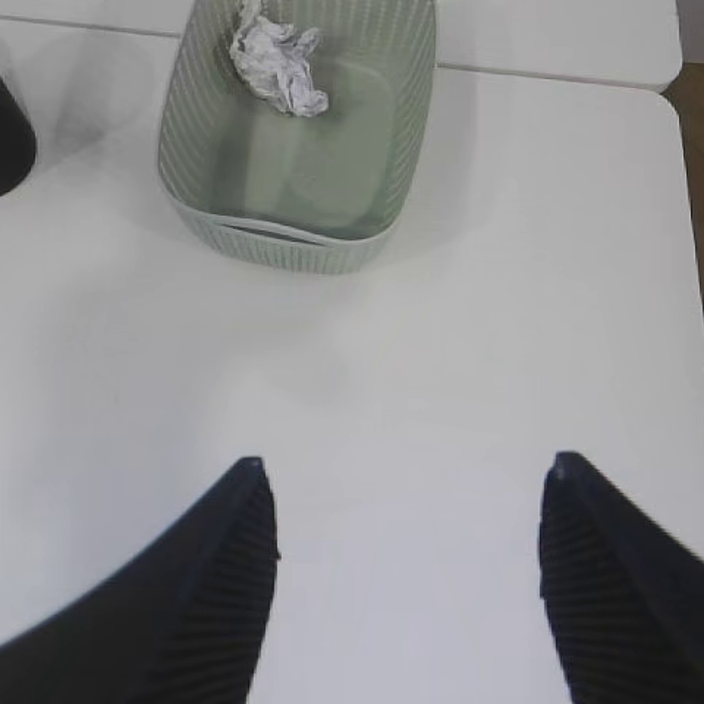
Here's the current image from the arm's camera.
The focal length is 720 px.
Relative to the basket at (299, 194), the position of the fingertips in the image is lower.
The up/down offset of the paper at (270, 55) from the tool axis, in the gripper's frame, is 3.6 cm up.
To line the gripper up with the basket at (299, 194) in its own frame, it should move 6.9 cm to the left and 5.7 cm down.
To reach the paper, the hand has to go left.
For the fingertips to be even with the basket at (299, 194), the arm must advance 41.4 cm.
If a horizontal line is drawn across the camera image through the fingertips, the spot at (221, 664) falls below it.
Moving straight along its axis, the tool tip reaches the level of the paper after 42.0 cm.
